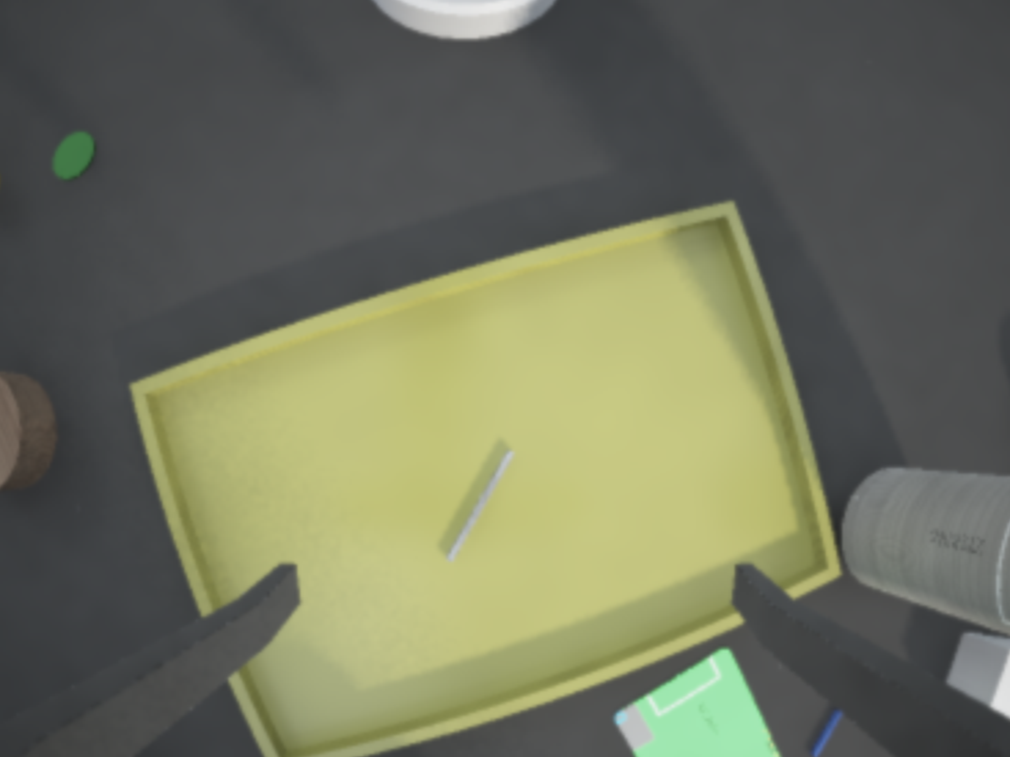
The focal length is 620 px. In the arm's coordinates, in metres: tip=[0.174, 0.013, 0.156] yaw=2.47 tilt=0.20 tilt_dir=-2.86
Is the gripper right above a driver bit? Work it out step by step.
Driver bit: pixel (480, 505)
Spot straight below the gripper: (489, 530)
Error right in the picture ~ -0.002 m
Error up in the picture ~ 0.010 m
Picture right, in the arm's axes = (cos(yaw), sin(yaw)) = (cos(2.47), sin(2.47)) = (-0.783, 0.622)
Picture up, in the arm's axes = (-sin(yaw), cos(yaw)) = (-0.622, -0.783)
Move = error right * picture right + error up * picture up = -0.002 * (-0.783, 0.622) + 0.010 * (-0.622, -0.783) = (-0.005, -0.009) m
New position = tip + move = (0.174, 0.013) + (-0.005, -0.009) = (0.169, 0.004) m
Distance to move = sqrt((-0.005)**2 + (-0.009)**2) = 0.010 m
Lined up (within 0.02 m)? 0.010 < 0.02, so yes
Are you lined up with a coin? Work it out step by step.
Coin: pixel (75, 155)
Spot straight below the gripper: (489, 530)
Error right in the picture ~ -0.180 m
Error up in the picture ~ 0.151 m
Picture right, in the arm's axes = (cos(yaw), sin(yaw)) = (cos(2.47), sin(2.47)) = (-0.783, 0.622)
Picture up, in the arm's axes = (-sin(yaw), cos(yaw)) = (-0.622, -0.783)
Move = error right * picture right + error up * picture up = -0.180 * (-0.783, 0.622) + 0.151 * (-0.622, -0.783) = (0.047, -0.230) m
New position = tip + move = (0.174, 0.013) + (0.047, -0.230) = (0.221, -0.217) m
Distance to move = sqrt(0.047**2 + (-0.230)**2) = 0.235 m
Lined up (within 0.02 m)? 0.235 >= 0.02, so no
